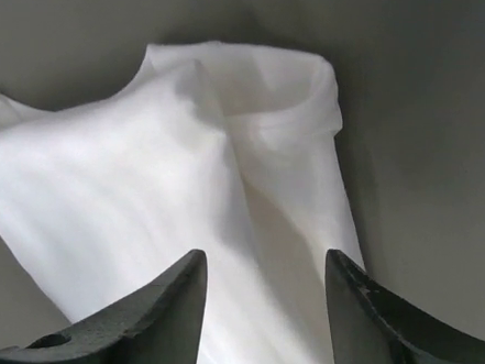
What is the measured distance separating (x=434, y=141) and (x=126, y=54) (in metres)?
0.140

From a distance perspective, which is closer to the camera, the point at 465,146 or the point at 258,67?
the point at 465,146

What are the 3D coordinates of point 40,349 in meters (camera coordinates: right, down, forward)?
(-0.031, 0.026, 0.068)

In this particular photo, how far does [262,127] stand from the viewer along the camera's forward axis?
162mm

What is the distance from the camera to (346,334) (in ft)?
0.351

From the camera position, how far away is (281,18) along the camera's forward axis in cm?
15.7

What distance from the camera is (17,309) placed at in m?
0.418

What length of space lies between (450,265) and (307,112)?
83mm

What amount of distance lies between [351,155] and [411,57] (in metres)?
0.043

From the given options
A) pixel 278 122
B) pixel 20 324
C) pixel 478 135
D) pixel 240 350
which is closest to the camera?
pixel 478 135

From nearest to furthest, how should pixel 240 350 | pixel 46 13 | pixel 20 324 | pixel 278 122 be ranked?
1. pixel 278 122
2. pixel 240 350
3. pixel 46 13
4. pixel 20 324

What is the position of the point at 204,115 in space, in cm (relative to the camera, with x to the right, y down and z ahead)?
(-1.3, -2.4, 15.5)

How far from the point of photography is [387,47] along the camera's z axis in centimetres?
14.2

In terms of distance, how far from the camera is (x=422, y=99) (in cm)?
14.3

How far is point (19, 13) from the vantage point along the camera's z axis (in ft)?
0.752

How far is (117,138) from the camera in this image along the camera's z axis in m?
0.175

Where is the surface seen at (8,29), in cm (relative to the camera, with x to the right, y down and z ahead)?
(-12.3, -8.0, 23.9)

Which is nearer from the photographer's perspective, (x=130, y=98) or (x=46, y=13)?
(x=130, y=98)

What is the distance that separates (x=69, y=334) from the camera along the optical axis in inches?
3.14

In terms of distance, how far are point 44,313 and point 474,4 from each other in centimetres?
39.9

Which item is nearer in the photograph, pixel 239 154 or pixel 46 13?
pixel 239 154

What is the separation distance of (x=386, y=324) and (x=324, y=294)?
10.6 centimetres
